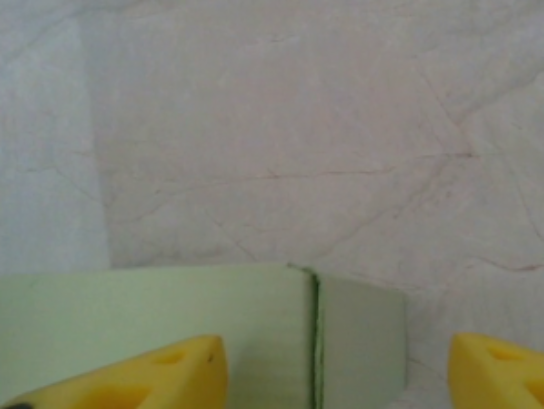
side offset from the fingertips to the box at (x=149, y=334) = 2 inches to the left
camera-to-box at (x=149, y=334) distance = 4 inches
